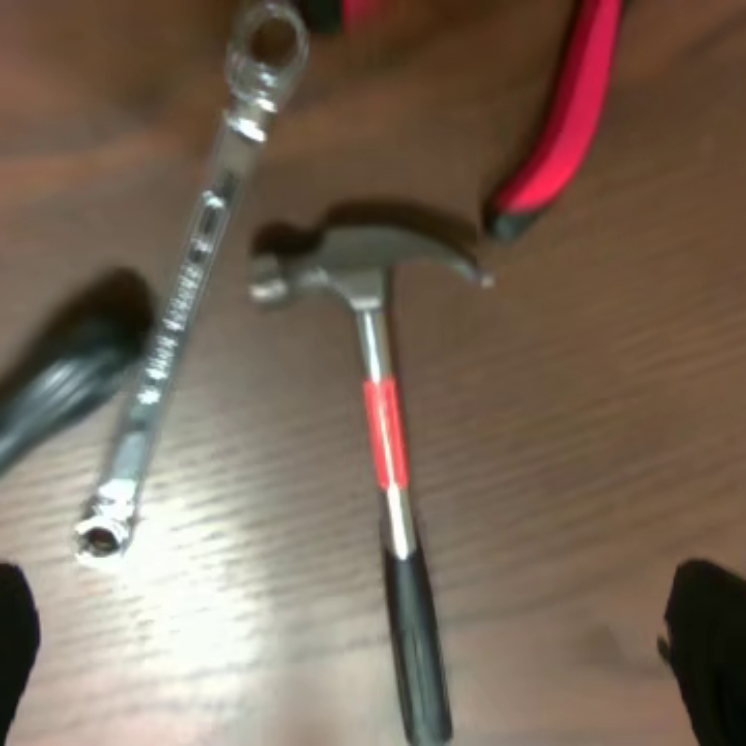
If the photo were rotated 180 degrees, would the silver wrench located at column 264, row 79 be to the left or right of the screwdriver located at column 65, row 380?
Left.
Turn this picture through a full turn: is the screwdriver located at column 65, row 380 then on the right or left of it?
Left.
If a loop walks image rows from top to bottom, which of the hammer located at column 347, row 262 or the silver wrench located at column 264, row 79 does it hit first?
The silver wrench.
